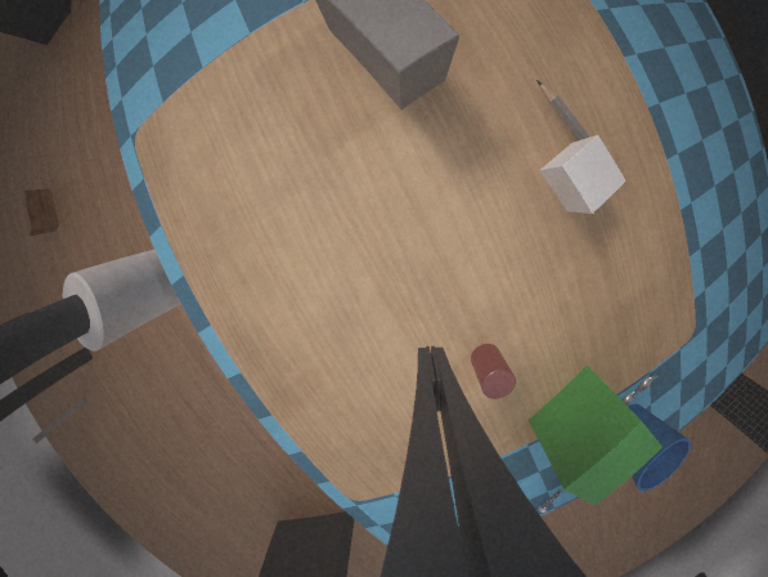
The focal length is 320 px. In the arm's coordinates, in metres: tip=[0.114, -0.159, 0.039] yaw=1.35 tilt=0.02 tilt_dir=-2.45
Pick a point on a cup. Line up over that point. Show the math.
Cup: at (667, 459)
Spot straight below the gripper: (420, 293)
Offset right in the image ≈ 0.245 m
Offset up in the image ≈ -0.170 m
Image right, in the arm's axes = (cos(yaw), sin(yaw)) = (cos(1.35), sin(1.35)) = (0.219, 0.976)
Image up, in the arm's axes = (-sin(yaw), cos(yaw)) = (-0.976, 0.219)
Move = offset right × image right + offset up × image up = 0.245 × (0.219, 0.976) + (-0.170) × (-0.976, 0.219) = (0.220, 0.202) m
New position = tip + move = (0.114, -0.159) + (0.220, 0.202) = (0.334, 0.043) m
Length of the move = √(0.220² + 0.202²) = 0.299 m
Lined up before moving (within 0.02 m)? 0.299 ≥ 0.02, so no
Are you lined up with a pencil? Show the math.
Pencil: at (564, 112)
Spot straight below the gripper: (420, 293)
Offset right in the image ≈ 0.105 m
Offset up in the image ≈ 0.130 m
Image right, in the arm's axes = (cos(yaw), sin(yaw)) = (cos(1.35), sin(1.35)) = (0.219, 0.976)
Image up, in the arm's axes = (-sin(yaw), cos(yaw)) = (-0.976, 0.219)
Move = offset right × image right + offset up × image up = 0.105 × (0.219, 0.976) + 0.130 × (-0.976, 0.219) = (-0.104, 0.131) m
New position = tip + move = (0.114, -0.159) + (-0.104, 0.131) = (0.010, -0.028) m
Length of the move = √((-0.104)² + 0.131²) = 0.167 m
Lined up (within 0.02 m)? 0.167 ≥ 0.02, so no
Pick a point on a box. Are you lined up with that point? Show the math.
Box: at (385, 26)
Spot straight below the gripper: (420, 293)
Offset right in the image ≈ -0.017 m
Offset up in the image ≈ 0.155 m
Image right, in the arm's axes = (cos(yaw), sin(yaw)) = (cos(1.35), sin(1.35)) = (0.219, 0.976)
Image up, in the arm's axes = (-sin(yaw), cos(yaw)) = (-0.976, 0.219)
Move = offset right × image right + offset up × image up = -0.017 × (0.219, 0.976) + 0.155 × (-0.976, 0.219) = (-0.155, 0.017) m
New position = tip + move = (0.114, -0.159) + (-0.155, 0.017) = (-0.041, -0.142) m
Length of the move = √((-0.155)² + 0.017²) = 0.156 m
Lined up (within 0.02 m)? 0.156 ≥ 0.02, so no
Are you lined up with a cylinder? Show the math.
Cylinder: at (493, 371)
Spot straight below the gripper: (420, 293)
Offset right in the image ≈ 0.045 m
Offset up in the image ≈ -0.042 m
Image right, in the arm's axes = (cos(yaw), sin(yaw)) = (cos(1.35), sin(1.35)) = (0.219, 0.976)
Image up, in the arm's axes = (-sin(yaw), cos(yaw)) = (-0.976, 0.219)
Move = offset right × image right + offset up × image up = 0.045 × (0.219, 0.976) + (-0.042) × (-0.976, 0.219) = (0.051, 0.035) m
New position = tip + move = (0.114, -0.159) + (0.051, 0.035) = (0.165, -0.124) m
Length of the move = √(0.051² + 0.035²) = 0.062 m
Lined up (within 0.02 m)? 0.062 ≥ 0.02, so no
